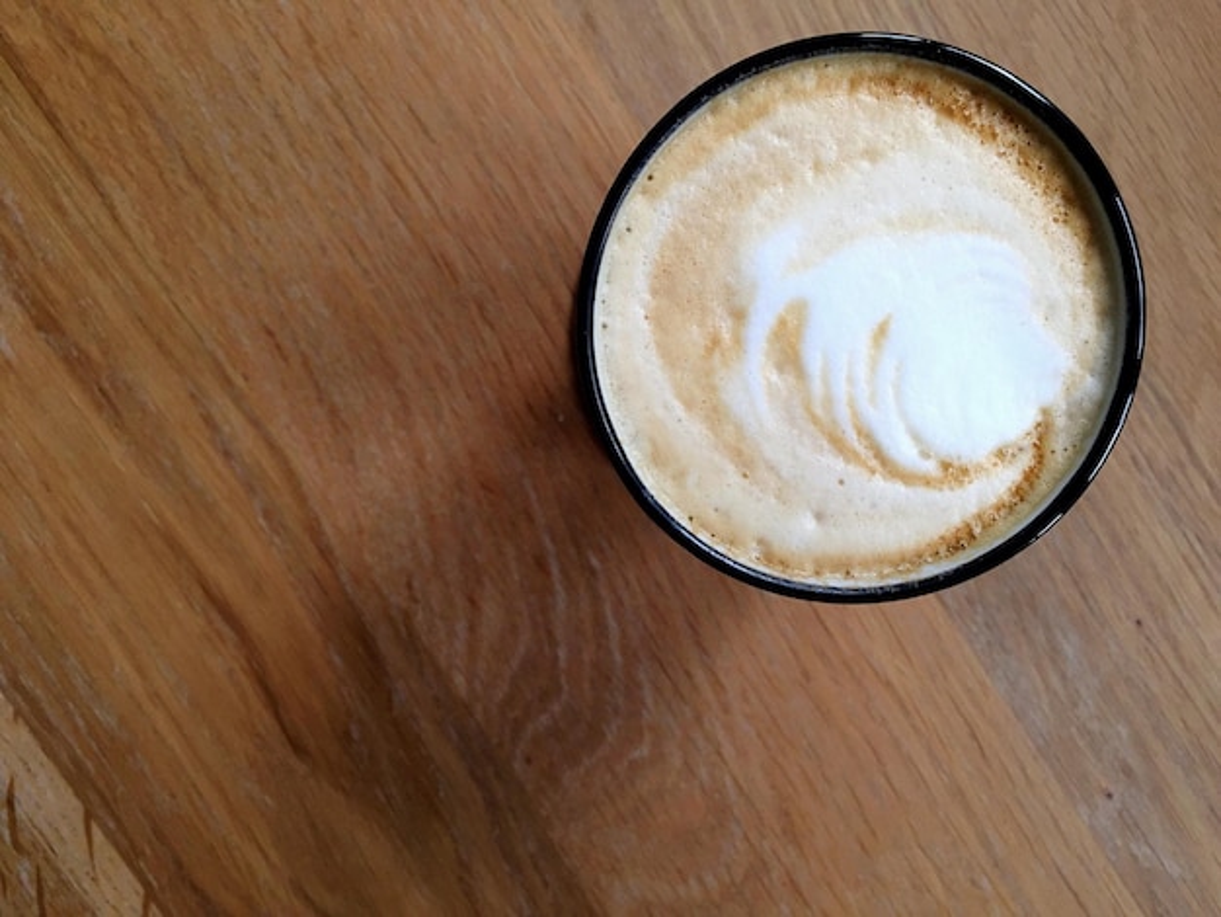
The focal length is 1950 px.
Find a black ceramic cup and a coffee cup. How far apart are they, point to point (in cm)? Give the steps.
Black ceramic cup: pixel (1110, 400), depth ≈ 29.4 cm
Coffee cup: pixel (861, 318), depth ≈ 28.9 cm
Gap in the image plane ≈ 4.0 cm
Depth gap = 29.4 − 28.9 = 0.5 cm
Total distance = √(gap in the image plane² + depth gap²) = √(4.0² + 0.5²) = 4.0 cm
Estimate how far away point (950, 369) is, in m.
0.289
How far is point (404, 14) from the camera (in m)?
0.340
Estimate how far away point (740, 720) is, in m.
0.349
